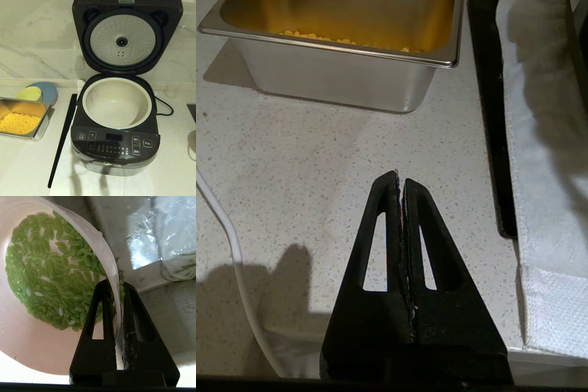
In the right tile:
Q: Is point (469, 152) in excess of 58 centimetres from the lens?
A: no
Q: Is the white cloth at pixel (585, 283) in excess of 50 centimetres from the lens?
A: no
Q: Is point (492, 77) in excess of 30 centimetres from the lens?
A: yes
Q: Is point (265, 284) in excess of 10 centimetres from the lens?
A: yes
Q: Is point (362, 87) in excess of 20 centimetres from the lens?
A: yes
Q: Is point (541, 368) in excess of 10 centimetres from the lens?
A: yes
